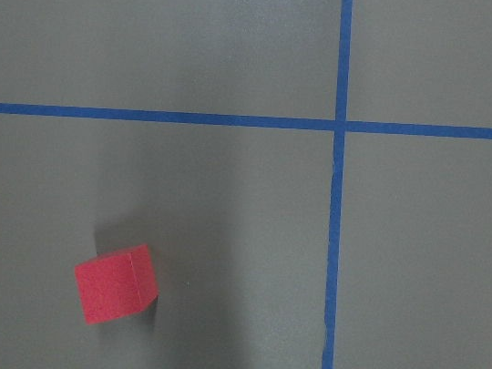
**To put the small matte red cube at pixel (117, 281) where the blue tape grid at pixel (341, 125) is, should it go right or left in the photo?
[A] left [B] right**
B

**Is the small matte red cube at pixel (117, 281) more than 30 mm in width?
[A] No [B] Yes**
B

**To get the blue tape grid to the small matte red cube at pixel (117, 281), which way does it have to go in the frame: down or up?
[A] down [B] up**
A

